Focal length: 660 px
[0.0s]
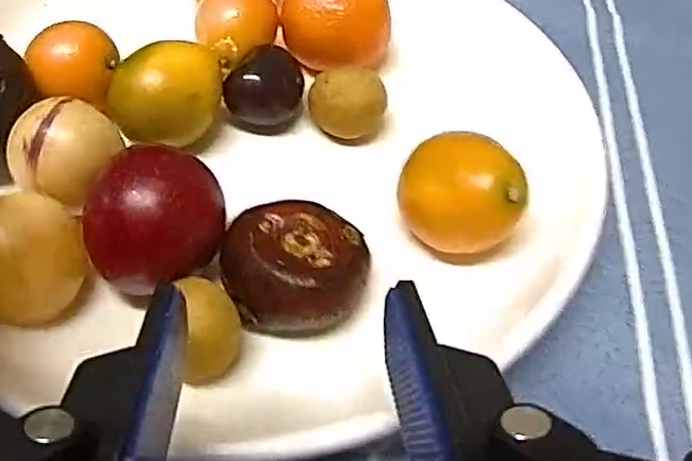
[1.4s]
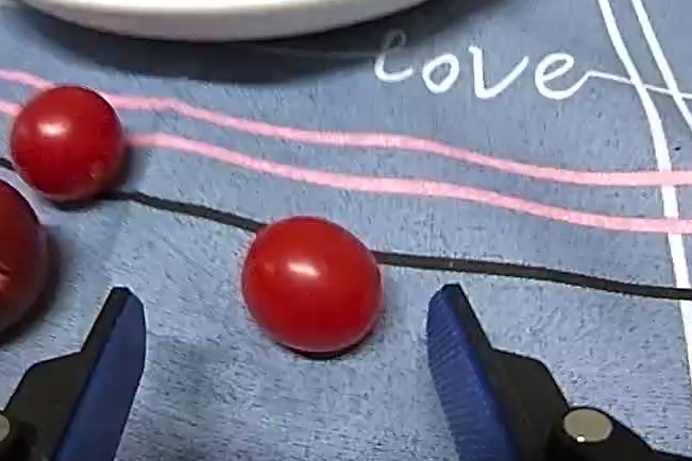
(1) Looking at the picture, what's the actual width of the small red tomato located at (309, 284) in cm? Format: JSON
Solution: {"result_cm": 3.1}
